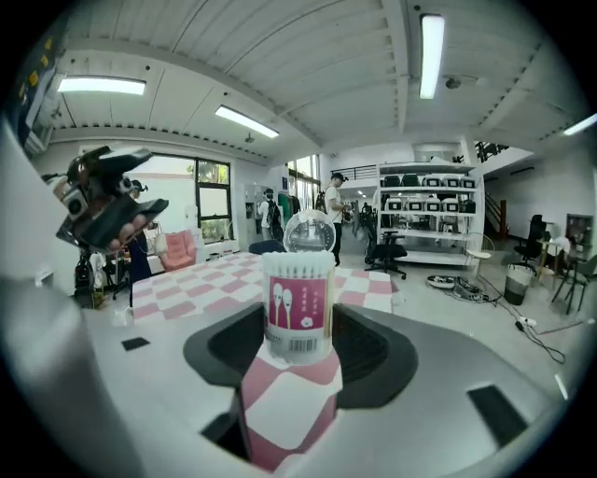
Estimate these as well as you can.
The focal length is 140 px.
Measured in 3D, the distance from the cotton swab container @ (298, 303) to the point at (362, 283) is 0.39 meters.
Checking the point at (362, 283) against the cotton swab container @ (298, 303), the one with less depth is the cotton swab container @ (298, 303).
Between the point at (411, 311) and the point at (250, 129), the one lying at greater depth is the point at (250, 129).
